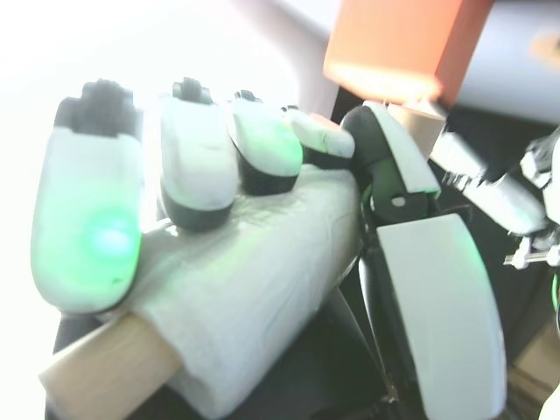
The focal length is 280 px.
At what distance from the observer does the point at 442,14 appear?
0.180 m

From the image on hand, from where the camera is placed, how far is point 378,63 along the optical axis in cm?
20.9

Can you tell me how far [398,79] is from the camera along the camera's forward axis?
207 millimetres

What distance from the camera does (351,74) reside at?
23.1cm

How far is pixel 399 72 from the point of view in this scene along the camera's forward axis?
0.200m

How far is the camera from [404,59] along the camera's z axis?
19.8 cm
